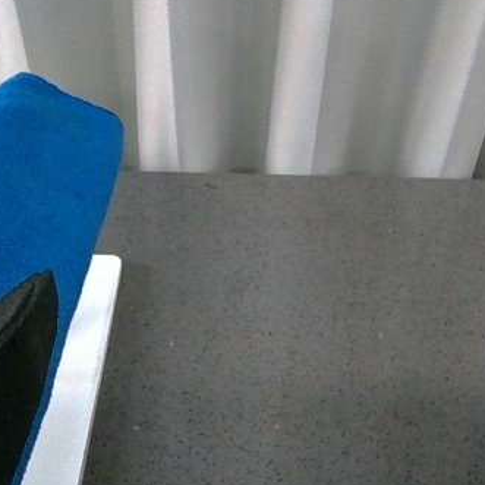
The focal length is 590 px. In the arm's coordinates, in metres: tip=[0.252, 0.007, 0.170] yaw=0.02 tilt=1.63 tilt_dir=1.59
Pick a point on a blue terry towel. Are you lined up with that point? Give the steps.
Blue terry towel: at (9, 208)
Where the gripper would land if lowered vertically: below the picture
Error right in the picture ≈ -0.129 m
Error up in the picture ≈ 0.199 m
Picture right, in the arm's axes = (cos(yaw), sin(yaw)) = (cos(0.02), sin(0.02)) = (1.000, 0.020)
Picture up, in the arm's axes = (-sin(yaw), cos(yaw)) = (-0.020, 1.000)
Move = error right * picture right + error up * picture up = -0.129 * (1.000, 0.020) + 0.199 * (-0.020, 1.000) = (-0.133, 0.196) m
New position = tip + move = (0.252, 0.007) + (-0.133, 0.196) = (0.119, 0.203) m
Length of the move = sqrt((-0.133)^2 + 0.196^2) = 0.237 m
Lined up (within 0.02 m)? 0.237 >= 0.02, so no
